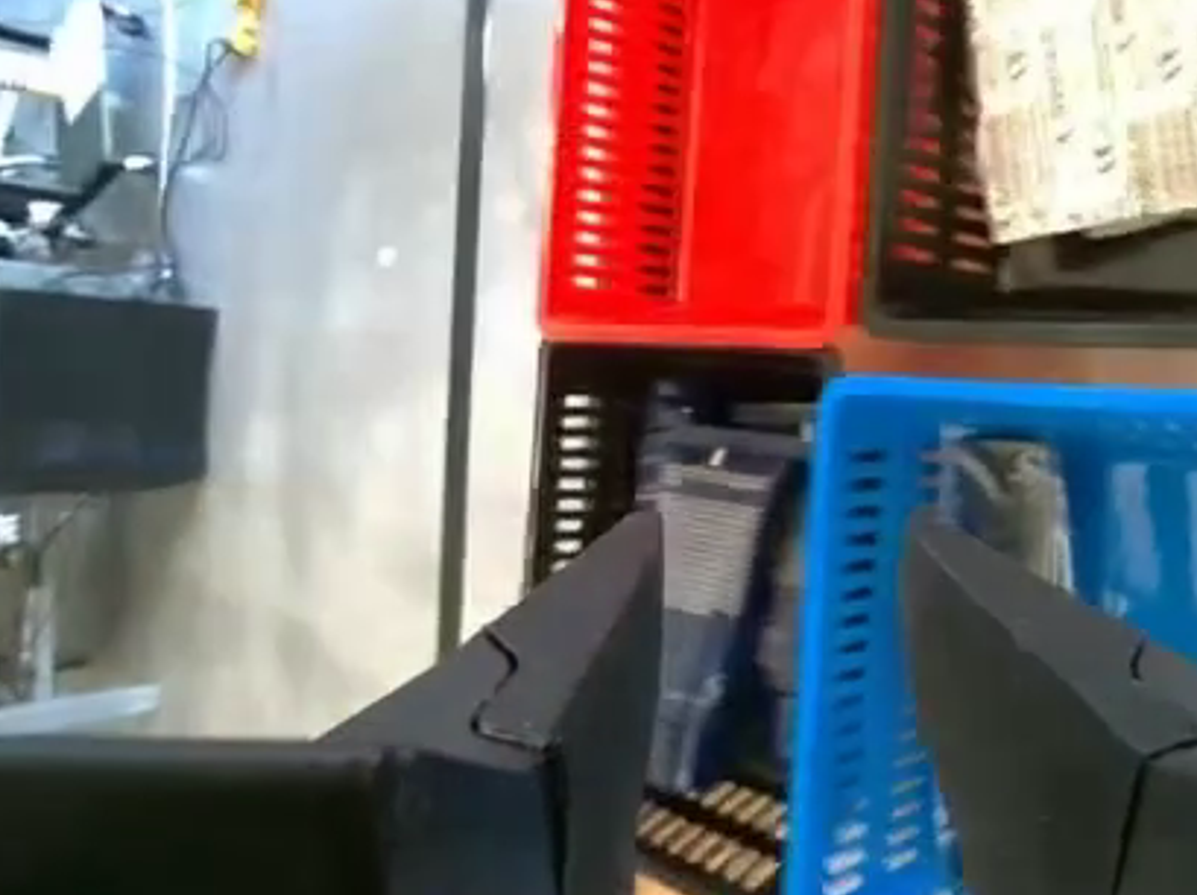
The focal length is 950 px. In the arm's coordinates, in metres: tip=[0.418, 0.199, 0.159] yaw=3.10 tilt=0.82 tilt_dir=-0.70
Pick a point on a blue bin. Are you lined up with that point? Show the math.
Blue bin: at (1093, 560)
Where the gripper would land, going straight down: (1162, 528)
Gap right in the picture ≈ -0.018 m
Gap up in the picture ≈ -0.008 m
Picture right, in the arm's axes = (cos(yaw), sin(yaw)) = (cos(3.10), sin(3.10)) = (-0.999, 0.042)
Picture up, in the arm's axes = (-sin(yaw), cos(yaw)) = (-0.042, -0.999)
Move = gap right · picture right + gap up · picture up = -0.018 · (-0.999, 0.042) + (-0.008) · (-0.042, -0.999) = (0.018, 0.007) m
Target = tip + move = (0.418, 0.199) + (0.018, 0.007) = (0.436, 0.206) m
Length of the move = √(0.018² + 0.007²) = 0.019 m
Lined up (within 0.02 m)? 0.019 < 0.02, so yes
